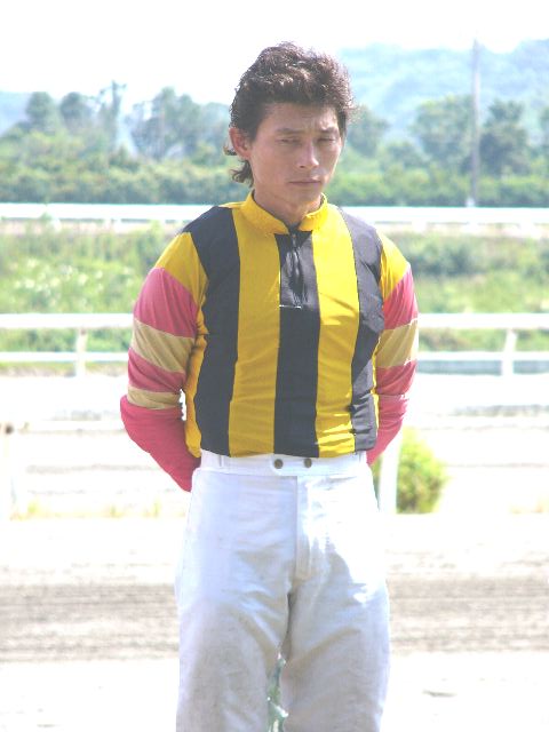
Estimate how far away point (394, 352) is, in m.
7.617
